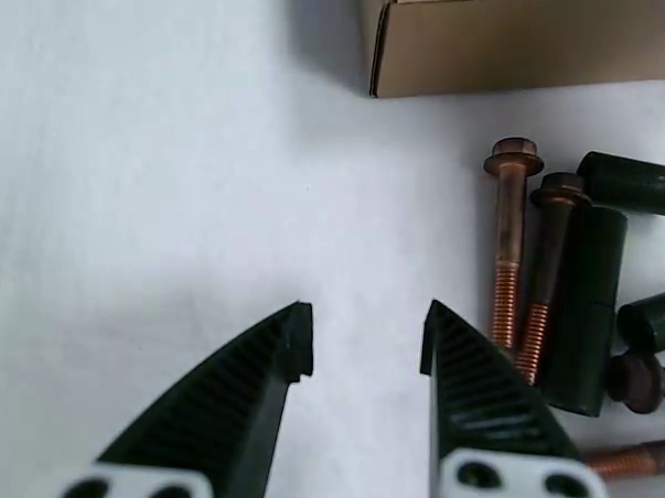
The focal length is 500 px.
> How far is the long black sleeve at pixel (589, 302) from where the picture was taken? Answer in cm.
I'd say 16.4 centimetres.
> What depth would a depth sensor at the camera report for point (225, 415)? Answer in cm.
About 9.2 centimetres from the camera.
> Range to point (98, 473)? Answer in cm.
Maybe 7.6 centimetres.
